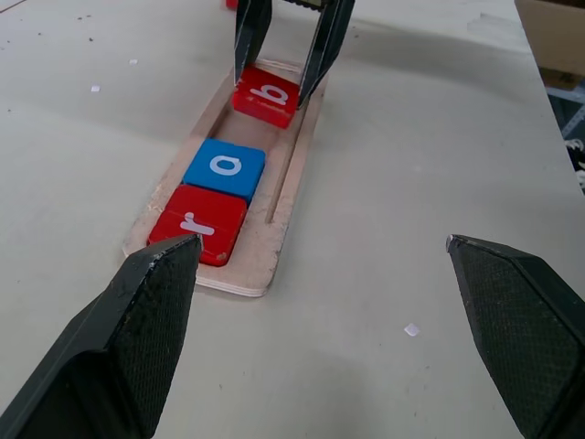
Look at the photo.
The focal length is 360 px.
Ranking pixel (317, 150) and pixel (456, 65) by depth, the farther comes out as pixel (456, 65).
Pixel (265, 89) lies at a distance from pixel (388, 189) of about 0.080 meters.
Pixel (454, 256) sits 0.098 meters from the camera.
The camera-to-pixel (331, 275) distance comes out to 0.148 meters.
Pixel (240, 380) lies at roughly 0.119 meters from the camera.
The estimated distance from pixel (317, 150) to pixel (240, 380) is 0.121 meters.
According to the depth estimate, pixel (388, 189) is 0.183 meters from the camera.
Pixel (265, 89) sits 0.179 meters from the camera.
